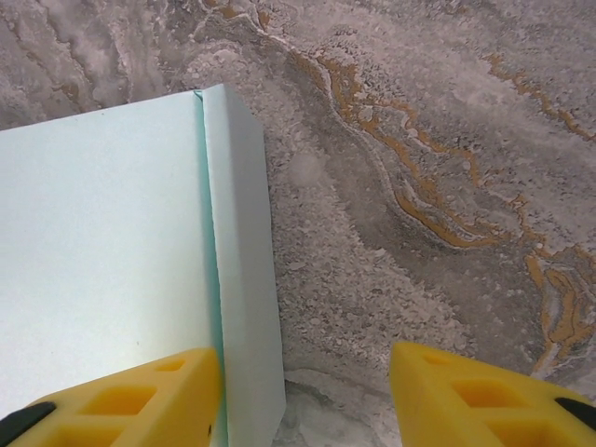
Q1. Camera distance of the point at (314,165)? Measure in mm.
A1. about 131mm

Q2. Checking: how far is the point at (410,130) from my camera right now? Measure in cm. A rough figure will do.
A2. about 12cm

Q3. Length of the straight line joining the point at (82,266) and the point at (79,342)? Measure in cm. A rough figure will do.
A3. about 2cm

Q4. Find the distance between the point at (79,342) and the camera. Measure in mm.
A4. about 102mm

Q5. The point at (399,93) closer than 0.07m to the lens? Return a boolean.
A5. false

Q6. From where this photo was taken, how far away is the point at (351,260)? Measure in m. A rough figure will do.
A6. about 0.13m

